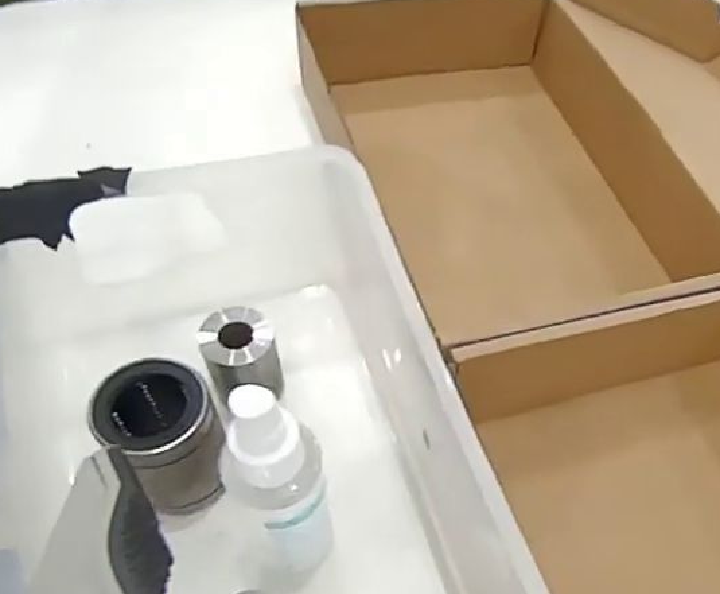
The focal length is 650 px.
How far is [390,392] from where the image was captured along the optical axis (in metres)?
0.373

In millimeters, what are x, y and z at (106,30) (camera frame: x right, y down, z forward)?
(-207, -218, 611)

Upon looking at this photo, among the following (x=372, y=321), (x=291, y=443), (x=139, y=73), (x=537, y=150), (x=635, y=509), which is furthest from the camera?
(x=139, y=73)

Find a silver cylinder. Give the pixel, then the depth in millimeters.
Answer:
(241, 349), 343 millimeters

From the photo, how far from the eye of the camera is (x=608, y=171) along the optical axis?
49.4cm

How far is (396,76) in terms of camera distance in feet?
1.869

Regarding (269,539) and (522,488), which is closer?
(269,539)

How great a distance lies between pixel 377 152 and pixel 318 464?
30.8 cm

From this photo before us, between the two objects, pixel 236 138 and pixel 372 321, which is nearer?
pixel 372 321

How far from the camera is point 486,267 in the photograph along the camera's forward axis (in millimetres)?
441

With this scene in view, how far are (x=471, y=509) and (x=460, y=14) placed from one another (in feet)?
1.390

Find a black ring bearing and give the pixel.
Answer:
(155, 415)

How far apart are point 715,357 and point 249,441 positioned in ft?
1.021

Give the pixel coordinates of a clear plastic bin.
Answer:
(452, 424)

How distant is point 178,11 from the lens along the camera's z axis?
0.630 metres

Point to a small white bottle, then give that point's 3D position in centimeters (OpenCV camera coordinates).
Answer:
(276,476), at (-3.2, 6.6, 24.0)

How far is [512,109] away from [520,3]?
8.4cm

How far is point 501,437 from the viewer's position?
0.360 meters

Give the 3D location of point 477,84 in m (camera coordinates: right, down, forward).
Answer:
(0.098, -0.182, 0.570)

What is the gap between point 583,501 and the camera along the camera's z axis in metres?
0.331

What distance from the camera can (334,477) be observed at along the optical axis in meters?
0.350
